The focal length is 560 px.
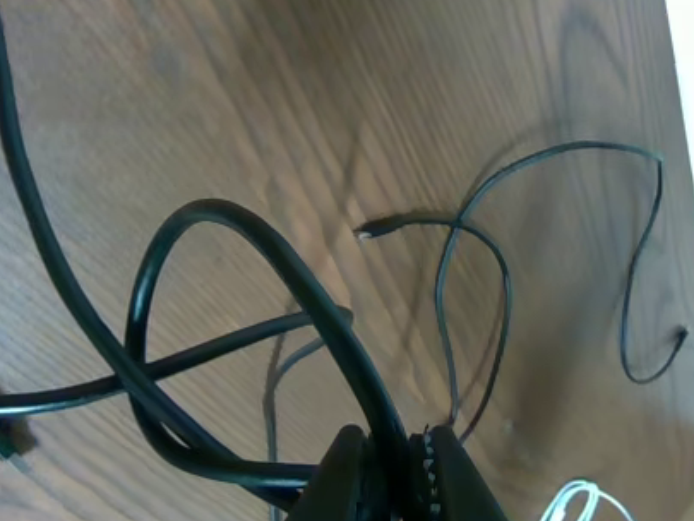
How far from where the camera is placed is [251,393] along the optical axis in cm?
32.6

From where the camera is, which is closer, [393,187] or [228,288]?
[228,288]

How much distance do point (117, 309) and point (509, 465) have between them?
1.245ft

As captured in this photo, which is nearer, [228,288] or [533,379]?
[228,288]

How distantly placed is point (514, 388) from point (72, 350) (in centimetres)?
33.9

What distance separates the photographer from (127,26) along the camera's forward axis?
0.239 metres

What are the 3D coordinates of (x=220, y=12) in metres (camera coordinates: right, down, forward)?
(-0.056, -0.111, 0.255)

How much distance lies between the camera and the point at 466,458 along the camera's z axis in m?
0.080

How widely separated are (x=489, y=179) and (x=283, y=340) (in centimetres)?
17.4

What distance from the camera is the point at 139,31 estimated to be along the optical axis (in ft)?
0.792

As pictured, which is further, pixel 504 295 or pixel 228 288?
pixel 504 295

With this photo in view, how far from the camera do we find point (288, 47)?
275 mm

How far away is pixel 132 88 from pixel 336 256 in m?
0.138

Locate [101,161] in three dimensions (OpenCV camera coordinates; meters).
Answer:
(-0.105, -0.042, 0.250)

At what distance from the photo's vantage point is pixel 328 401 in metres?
0.358

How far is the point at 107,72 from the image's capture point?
0.789 feet

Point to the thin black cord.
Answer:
(566, 148)

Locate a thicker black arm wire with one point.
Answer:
(209, 211)

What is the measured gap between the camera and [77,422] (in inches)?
11.02
